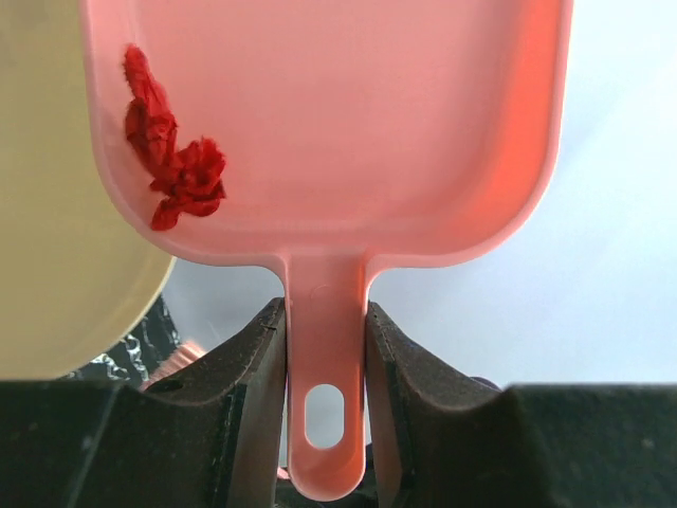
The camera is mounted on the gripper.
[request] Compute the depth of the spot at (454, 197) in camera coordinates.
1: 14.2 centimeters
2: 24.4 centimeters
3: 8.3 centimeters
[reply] 1
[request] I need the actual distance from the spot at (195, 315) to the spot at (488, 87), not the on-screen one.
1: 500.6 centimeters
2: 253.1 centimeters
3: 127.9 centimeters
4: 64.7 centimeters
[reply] 4
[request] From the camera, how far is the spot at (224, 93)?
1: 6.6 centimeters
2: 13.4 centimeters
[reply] 2
